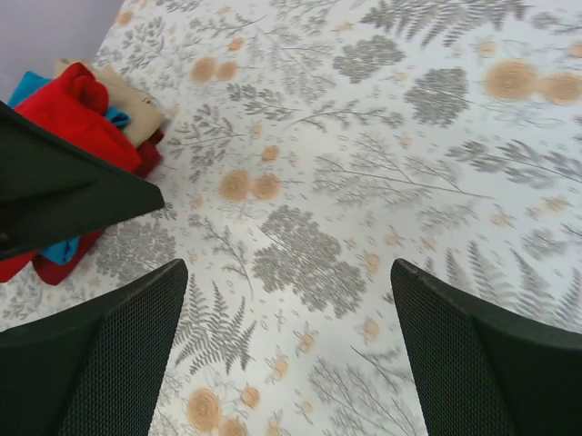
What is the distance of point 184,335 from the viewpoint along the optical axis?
0.389m

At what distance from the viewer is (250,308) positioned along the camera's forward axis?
364mm

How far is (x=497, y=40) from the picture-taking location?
1.074 feet

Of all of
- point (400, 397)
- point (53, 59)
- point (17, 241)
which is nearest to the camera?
point (17, 241)

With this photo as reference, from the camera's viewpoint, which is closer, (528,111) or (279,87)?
(528,111)

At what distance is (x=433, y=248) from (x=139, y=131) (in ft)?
1.207

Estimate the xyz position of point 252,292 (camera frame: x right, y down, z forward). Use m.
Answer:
(-0.040, 0.073, 0.368)

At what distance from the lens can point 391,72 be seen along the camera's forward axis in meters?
0.363

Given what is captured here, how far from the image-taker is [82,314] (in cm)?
8.8

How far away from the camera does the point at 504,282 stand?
281 mm

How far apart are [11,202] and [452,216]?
303 millimetres

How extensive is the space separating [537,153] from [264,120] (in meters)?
0.271

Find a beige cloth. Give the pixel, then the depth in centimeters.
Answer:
(127,105), 46.0 centimeters

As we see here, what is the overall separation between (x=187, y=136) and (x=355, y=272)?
10.91 inches

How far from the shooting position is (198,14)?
504 millimetres

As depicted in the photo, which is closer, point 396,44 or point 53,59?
point 396,44

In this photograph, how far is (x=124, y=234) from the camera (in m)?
0.461

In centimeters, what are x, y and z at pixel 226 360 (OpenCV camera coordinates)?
(-6.5, 14.0, 36.2)
